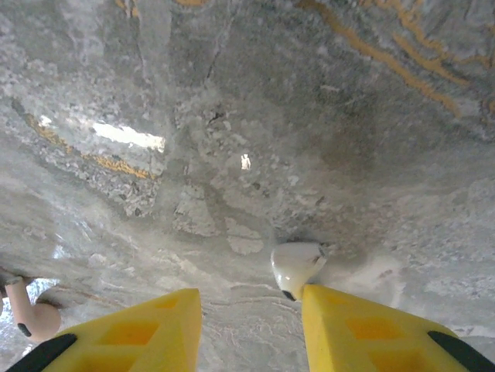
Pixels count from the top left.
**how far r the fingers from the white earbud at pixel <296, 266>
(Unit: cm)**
1.8 centimetres.

